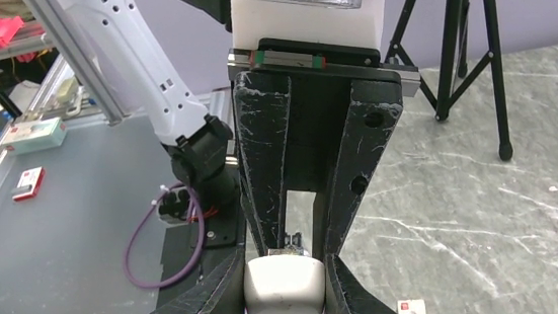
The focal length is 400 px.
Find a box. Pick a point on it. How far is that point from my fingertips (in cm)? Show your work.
Where the fingertips would meet: pixel (284, 264), depth ≈ 14.9 cm
Box: pixel (29, 136), depth ≈ 80.6 cm
Forward = object depth − fingertip depth = 80.6 − 14.9 = 65.7 cm
Right of the fingertips ≈ -54.5 cm
Down from the fingertips ≈ -17.9 cm
Straight-line distance = √(forward² + right² + down²) = √(65.7² + (-54.5)² + (-17.9)²) = 87.2 cm
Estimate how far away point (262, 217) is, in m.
0.183
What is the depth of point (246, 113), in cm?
15.7
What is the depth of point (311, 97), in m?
0.162
